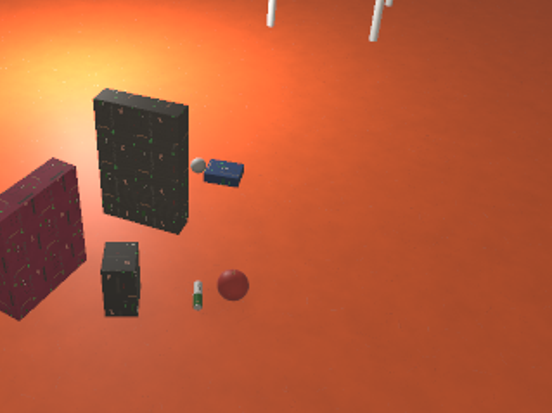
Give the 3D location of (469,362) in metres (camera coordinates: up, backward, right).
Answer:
(-0.279, -1.270, 0.341)

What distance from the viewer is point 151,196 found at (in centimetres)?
142.7

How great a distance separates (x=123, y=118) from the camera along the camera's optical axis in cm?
132.6

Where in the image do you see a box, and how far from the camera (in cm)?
[120, 279], 119.9 cm

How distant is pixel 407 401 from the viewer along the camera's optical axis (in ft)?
3.887

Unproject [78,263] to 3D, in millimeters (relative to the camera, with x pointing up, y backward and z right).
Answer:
(-123, -1351, -417)

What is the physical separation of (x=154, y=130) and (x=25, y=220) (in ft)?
1.084

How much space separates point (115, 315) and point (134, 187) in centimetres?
30.8

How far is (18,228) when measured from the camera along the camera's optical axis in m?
1.126

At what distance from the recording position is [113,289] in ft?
3.983

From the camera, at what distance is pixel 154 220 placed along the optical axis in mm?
1466

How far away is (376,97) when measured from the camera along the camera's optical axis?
2.064 meters

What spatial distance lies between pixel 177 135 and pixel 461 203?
0.735 meters

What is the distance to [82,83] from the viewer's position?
2.014 m

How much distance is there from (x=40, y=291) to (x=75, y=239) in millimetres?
126
